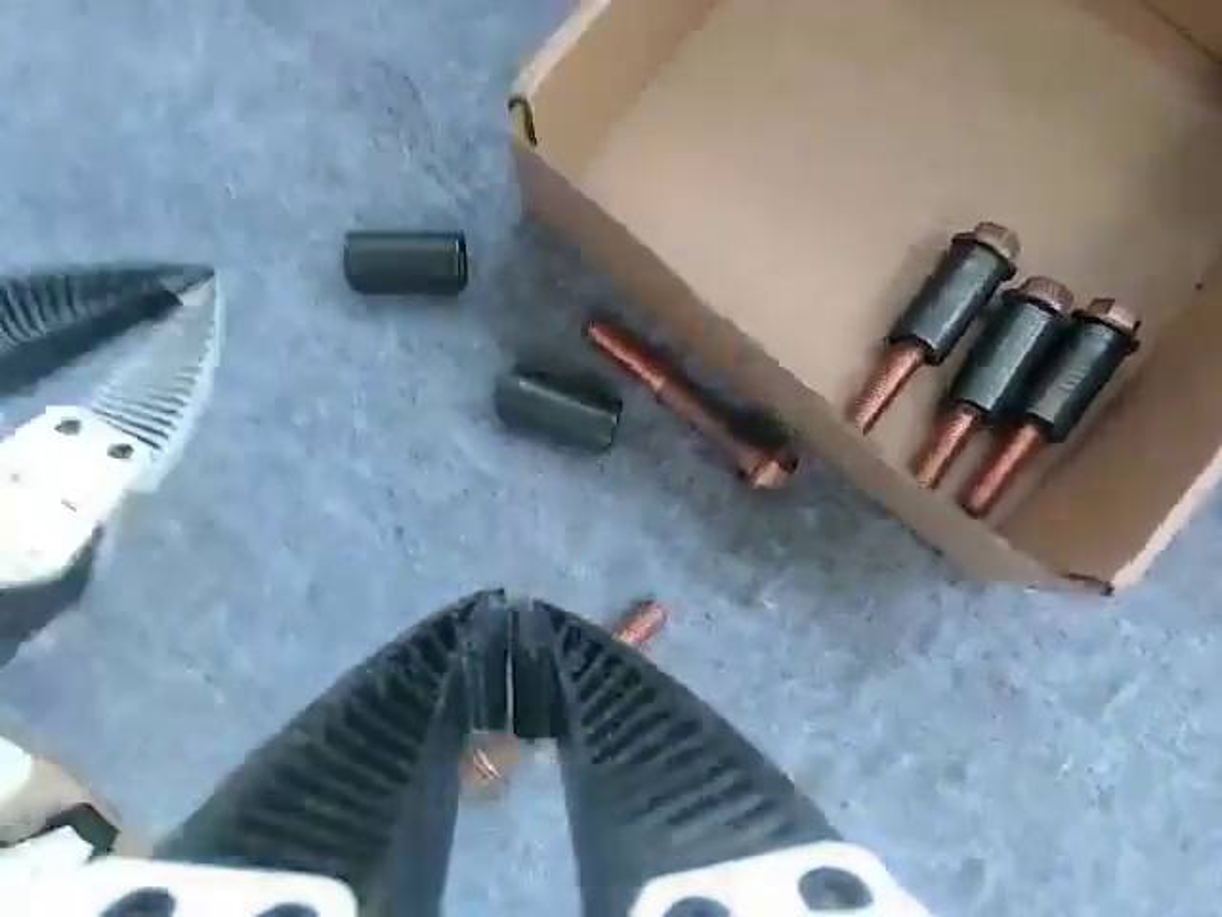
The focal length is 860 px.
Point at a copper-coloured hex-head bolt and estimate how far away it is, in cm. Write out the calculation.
Pixel: (766, 469)
Opposite edges: (587, 335), (788, 480)
Apparent size = sqrt((788 - 587)**2 + (480 - 335)**2) = 248 px
True size ~ 7.5 cm
Depth = focal length * true size / apparent size = 860 * 7.5 / 248 = 26.0 cm
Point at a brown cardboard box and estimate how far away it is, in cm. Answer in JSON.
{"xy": [770, 163], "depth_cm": 27.4}
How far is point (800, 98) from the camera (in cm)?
27.6
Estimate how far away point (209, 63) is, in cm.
28.4
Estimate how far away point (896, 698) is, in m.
0.257
